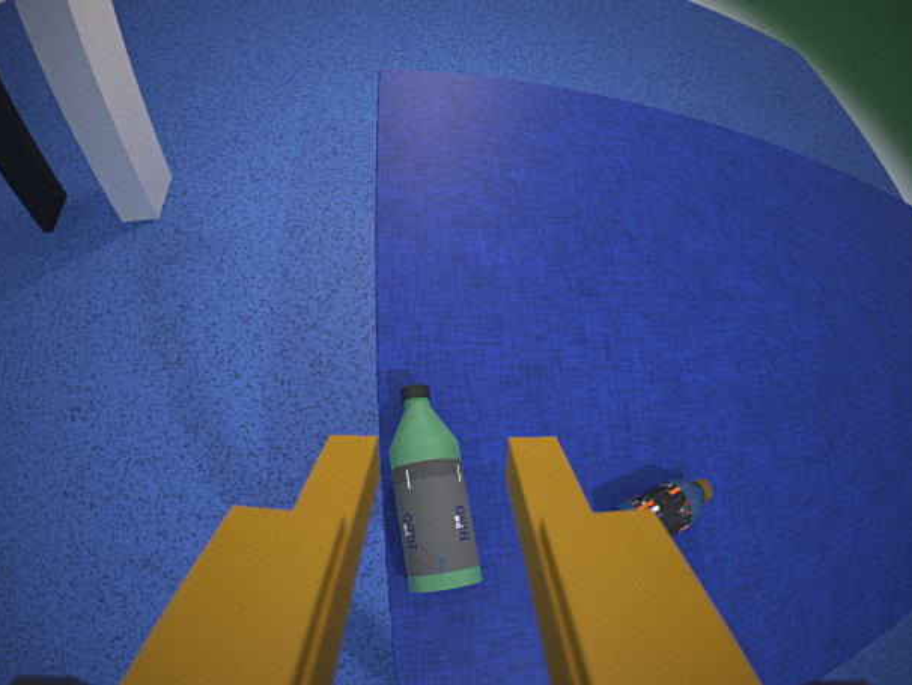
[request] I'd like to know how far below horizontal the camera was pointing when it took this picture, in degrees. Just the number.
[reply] 63
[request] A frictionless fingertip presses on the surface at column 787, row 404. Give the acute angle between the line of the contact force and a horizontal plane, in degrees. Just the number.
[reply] 90
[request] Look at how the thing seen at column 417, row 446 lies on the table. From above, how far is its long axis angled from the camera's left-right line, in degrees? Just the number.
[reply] 80
